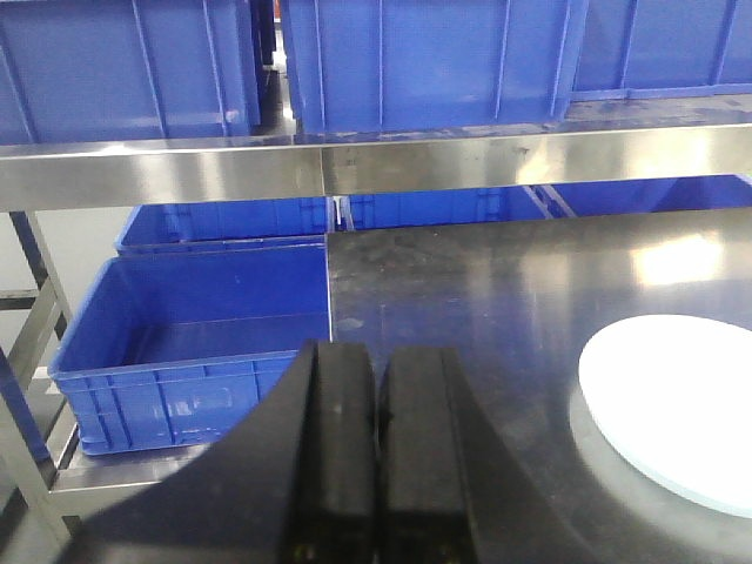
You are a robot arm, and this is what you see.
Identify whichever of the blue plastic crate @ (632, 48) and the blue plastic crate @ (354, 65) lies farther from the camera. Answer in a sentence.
That's the blue plastic crate @ (632, 48).
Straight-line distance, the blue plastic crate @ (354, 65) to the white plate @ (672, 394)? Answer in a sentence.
I'd say 434 millimeters.
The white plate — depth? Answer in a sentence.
Its depth is about 431 millimeters.
